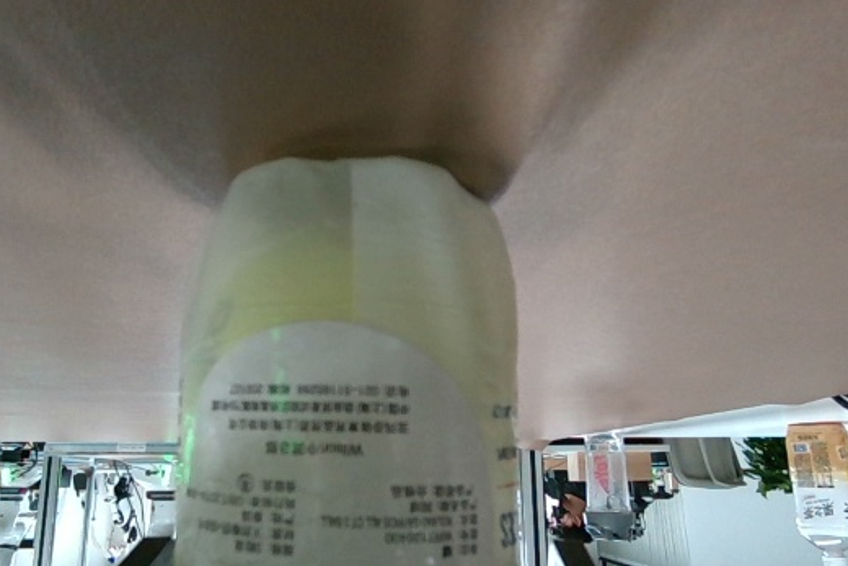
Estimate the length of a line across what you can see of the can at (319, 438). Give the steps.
True span: about 6.6 cm
Edges: (181, 438), (516, 438)
Span in pixels = 516 - 181 = 335 px
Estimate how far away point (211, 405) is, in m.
0.117
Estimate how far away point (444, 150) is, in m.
0.130
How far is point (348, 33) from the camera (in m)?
0.096
